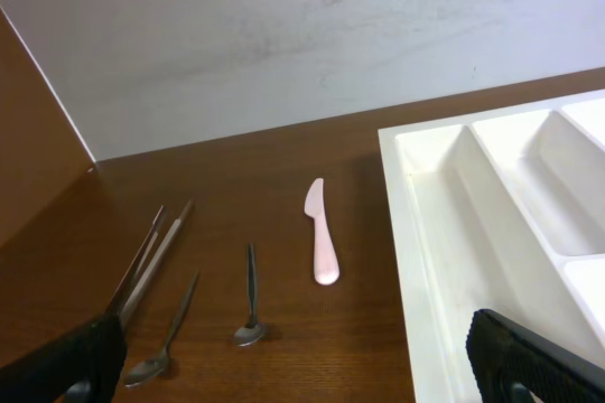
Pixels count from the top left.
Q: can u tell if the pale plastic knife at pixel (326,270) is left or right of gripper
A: right
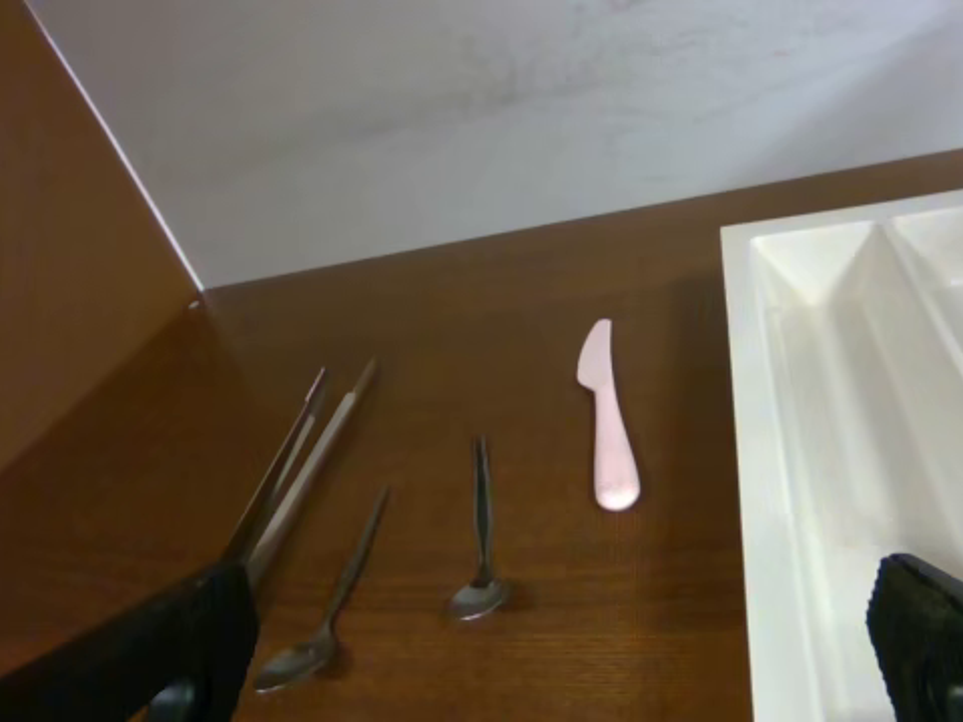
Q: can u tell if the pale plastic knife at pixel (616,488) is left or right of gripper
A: right
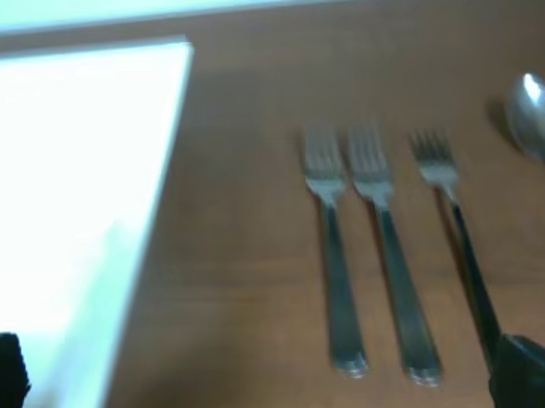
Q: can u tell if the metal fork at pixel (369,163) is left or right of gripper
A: right
